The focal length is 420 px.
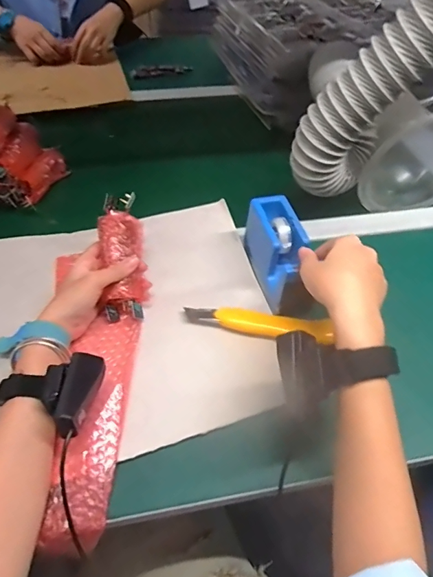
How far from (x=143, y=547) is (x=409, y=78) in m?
0.58

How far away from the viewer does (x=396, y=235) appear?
1.945 feet

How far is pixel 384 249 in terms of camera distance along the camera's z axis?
57.4cm

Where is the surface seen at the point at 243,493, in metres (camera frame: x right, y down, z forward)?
(0.024, 0.179, 0.366)

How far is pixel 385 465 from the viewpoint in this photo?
0.997 feet

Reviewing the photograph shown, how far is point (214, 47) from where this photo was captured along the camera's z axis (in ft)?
3.06

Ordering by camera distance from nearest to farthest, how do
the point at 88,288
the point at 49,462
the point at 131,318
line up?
the point at 49,462 < the point at 88,288 < the point at 131,318

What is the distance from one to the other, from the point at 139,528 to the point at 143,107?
0.72 m

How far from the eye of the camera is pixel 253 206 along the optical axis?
0.52 m

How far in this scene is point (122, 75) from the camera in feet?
2.97

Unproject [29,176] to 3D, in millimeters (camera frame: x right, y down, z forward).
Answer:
(-276, -166, 621)

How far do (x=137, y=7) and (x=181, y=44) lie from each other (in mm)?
128

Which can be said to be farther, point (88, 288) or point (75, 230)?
point (75, 230)

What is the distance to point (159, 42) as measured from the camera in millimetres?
1041

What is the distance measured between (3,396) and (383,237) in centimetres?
50.4

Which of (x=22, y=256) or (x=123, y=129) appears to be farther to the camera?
(x=123, y=129)

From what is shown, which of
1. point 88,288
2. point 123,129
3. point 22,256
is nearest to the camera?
point 88,288

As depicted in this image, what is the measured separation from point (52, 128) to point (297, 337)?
1.888 ft

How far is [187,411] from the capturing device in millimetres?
408

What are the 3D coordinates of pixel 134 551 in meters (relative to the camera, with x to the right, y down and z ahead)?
(-0.091, 0.291, 0.463)

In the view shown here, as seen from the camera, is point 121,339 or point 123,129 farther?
point 123,129

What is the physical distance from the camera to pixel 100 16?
90.7 cm

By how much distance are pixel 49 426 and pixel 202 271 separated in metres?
0.26
